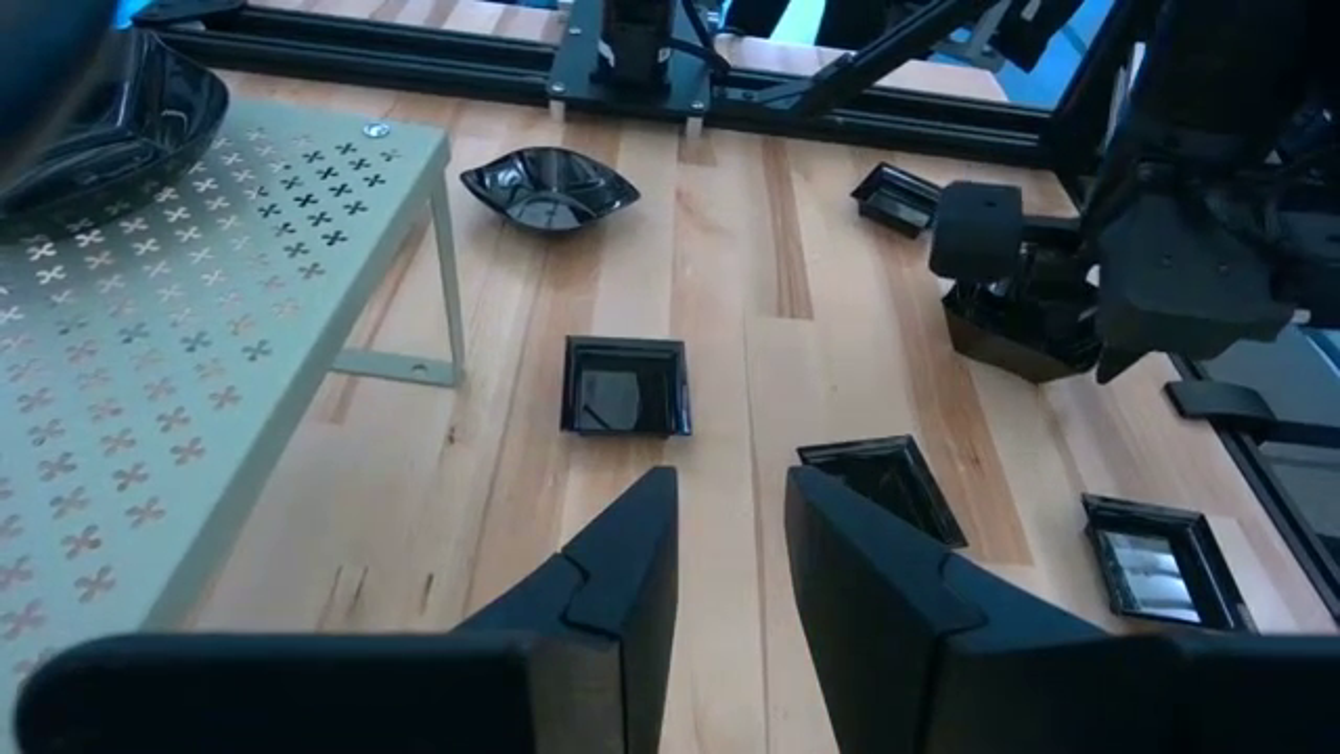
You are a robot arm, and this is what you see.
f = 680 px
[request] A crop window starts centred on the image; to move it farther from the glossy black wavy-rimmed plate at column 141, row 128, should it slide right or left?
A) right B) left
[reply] A
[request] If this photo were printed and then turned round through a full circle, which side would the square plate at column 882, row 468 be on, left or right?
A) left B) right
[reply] B
